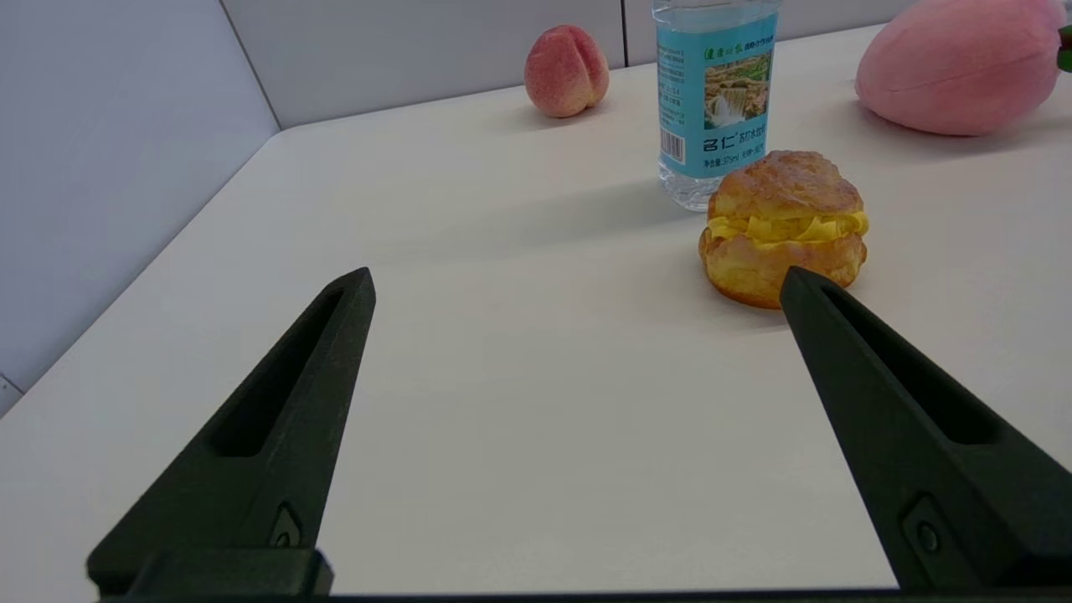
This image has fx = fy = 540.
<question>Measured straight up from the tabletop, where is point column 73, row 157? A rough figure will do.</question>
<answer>About 3 inches.</answer>
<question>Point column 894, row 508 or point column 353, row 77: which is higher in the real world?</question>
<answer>Point column 894, row 508.</answer>
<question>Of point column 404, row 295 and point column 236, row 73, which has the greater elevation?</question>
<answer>Point column 236, row 73.</answer>
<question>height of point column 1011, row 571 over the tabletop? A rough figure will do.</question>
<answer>About 4 inches.</answer>
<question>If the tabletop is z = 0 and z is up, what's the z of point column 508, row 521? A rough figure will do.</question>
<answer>About 0 inches.</answer>
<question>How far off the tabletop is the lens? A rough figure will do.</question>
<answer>About 7 inches.</answer>
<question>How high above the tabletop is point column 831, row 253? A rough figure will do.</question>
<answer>About 1 inch.</answer>
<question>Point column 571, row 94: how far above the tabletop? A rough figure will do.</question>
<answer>About 1 inch.</answer>
